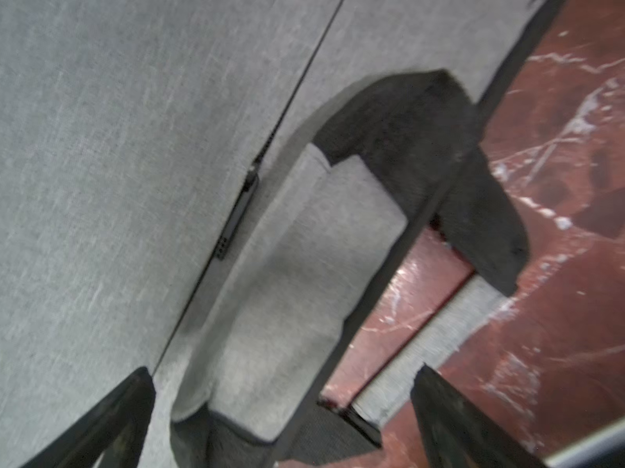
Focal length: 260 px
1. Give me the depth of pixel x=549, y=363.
161 mm
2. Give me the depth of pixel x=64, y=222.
101 mm
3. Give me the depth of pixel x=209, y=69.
98 mm
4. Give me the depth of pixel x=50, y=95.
94 mm
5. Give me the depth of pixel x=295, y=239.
108 mm
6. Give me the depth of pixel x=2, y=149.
96 mm
